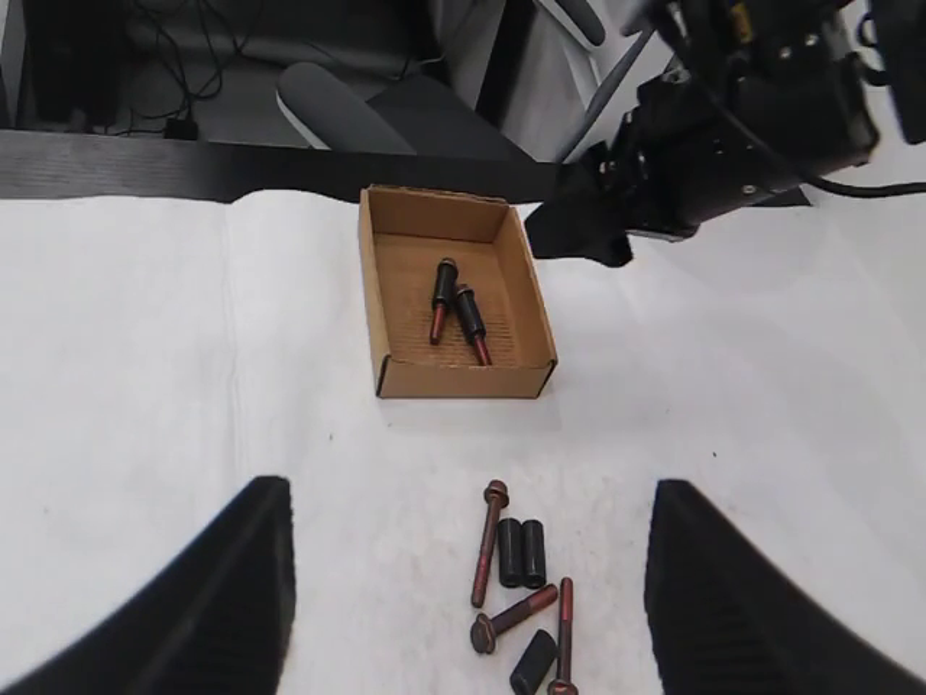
Please identify which of the box and the loose bolts is nearest the camera.
=> loose bolts
Not the length, the width: how wide is the box? [inches]
=> 5.1
